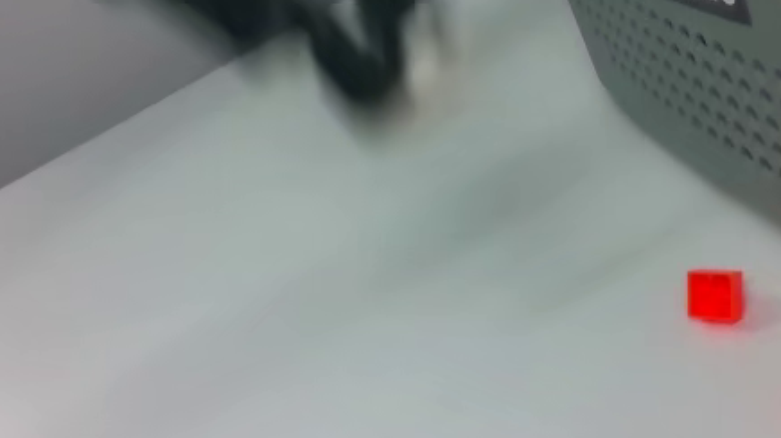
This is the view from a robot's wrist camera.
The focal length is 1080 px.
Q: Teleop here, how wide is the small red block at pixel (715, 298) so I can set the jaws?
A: 0.7in.
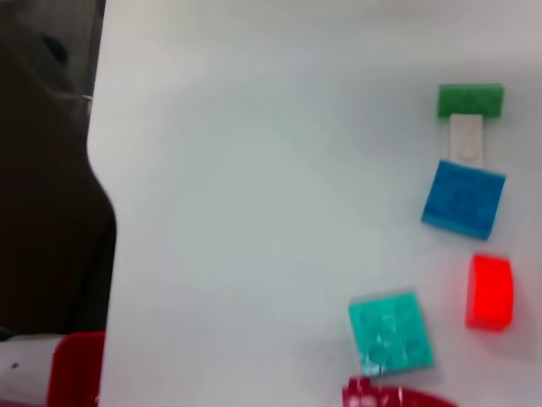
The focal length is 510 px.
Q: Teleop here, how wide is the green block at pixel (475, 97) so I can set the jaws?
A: 0.6in.
